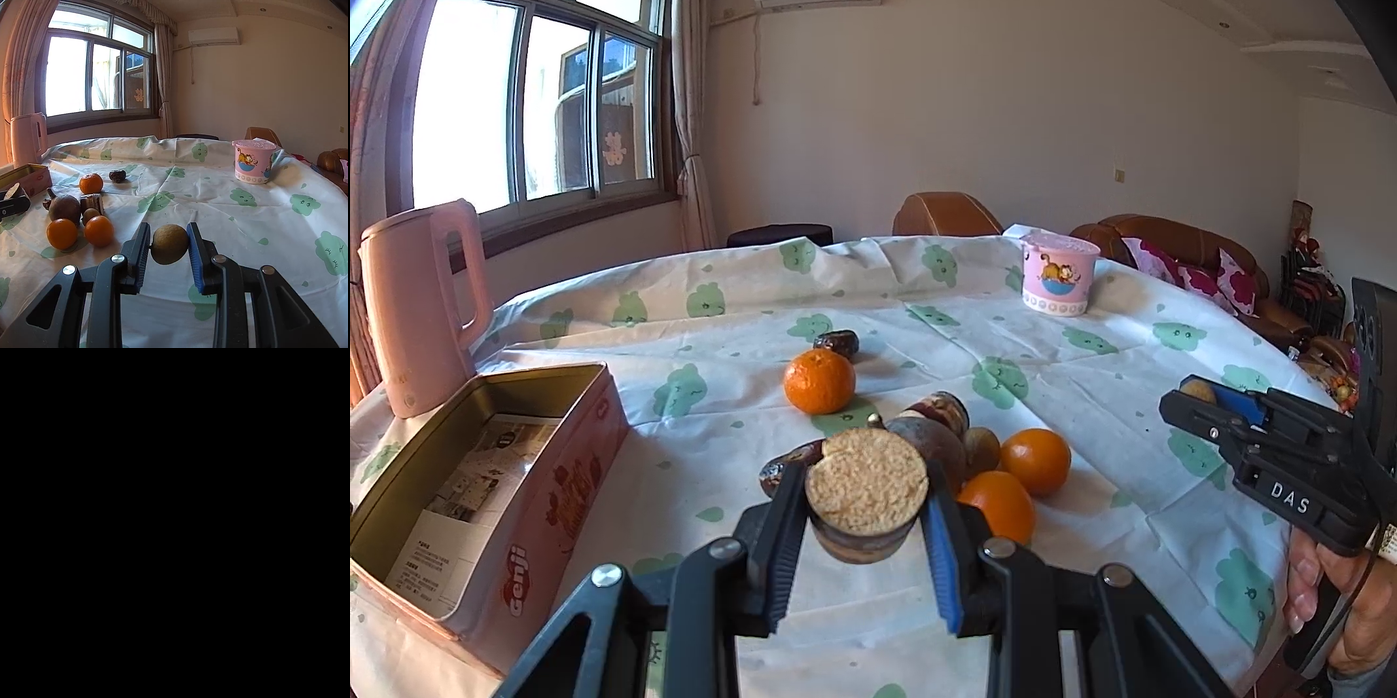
Operator: Report the point-to-point distance between the big brown root located at x=64, y=210 and the pink lidded cup located at x=254, y=164. (in mm) Format: JSON
Robot: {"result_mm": 344}
Operator: Report the point-to-point distance between the small brownish-green round fruit located at x=170, y=244 and pixel x=269, y=185. (in mm) Format: JSON
Robot: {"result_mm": 306}
Operator: Report the point-to-point distance between pixel x=30, y=218 and pixel x=94, y=137. (in mm) Format: JSON
Robot: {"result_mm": 1507}
Operator: Report the point-to-point distance between pixel x=36, y=215 and pixel x=263, y=102. (in mm) Format: JSON
Robot: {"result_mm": 2576}
Operator: Report the point-to-point distance between pixel x=198, y=84 and pixel x=249, y=165. (in mm) Format: JSON
Robot: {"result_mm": 2451}
Operator: the depth at the big brown root located at x=64, y=210 (mm)? Format: JSON
Robot: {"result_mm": 169}
